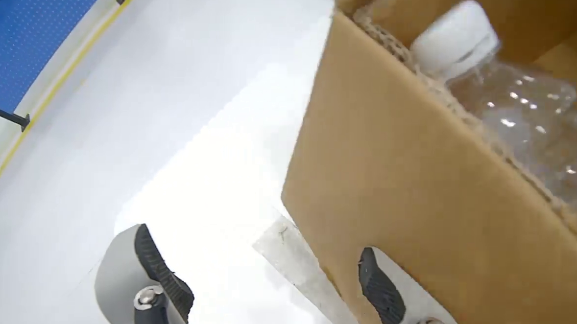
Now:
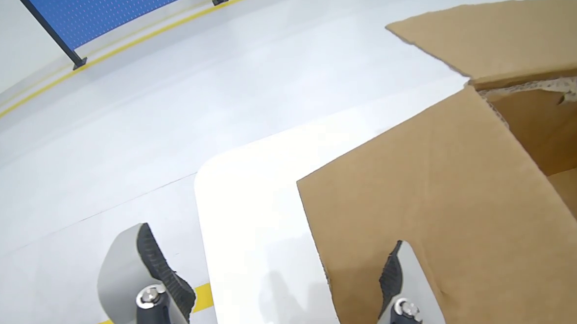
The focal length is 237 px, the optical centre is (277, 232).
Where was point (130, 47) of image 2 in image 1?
[62, 84]
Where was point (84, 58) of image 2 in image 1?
[26, 116]
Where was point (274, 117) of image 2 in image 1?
[219, 99]
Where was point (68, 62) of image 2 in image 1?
[15, 126]
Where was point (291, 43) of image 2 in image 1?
[209, 10]
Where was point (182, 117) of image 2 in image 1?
[135, 136]
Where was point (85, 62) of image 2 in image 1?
[29, 119]
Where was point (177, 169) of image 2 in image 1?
[149, 191]
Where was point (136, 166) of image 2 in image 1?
[113, 202]
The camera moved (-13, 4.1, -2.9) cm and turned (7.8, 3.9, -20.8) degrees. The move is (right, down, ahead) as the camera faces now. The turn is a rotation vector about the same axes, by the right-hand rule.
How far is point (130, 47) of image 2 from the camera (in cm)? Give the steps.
Same point in image 1: (62, 84)
Lens distortion: too large to triangulate
Estimated depth ≈ 192.6 cm
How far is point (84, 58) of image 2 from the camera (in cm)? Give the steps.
Same point in image 1: (26, 116)
Lens distortion: too large to triangulate
Estimated depth ≈ 199.6 cm
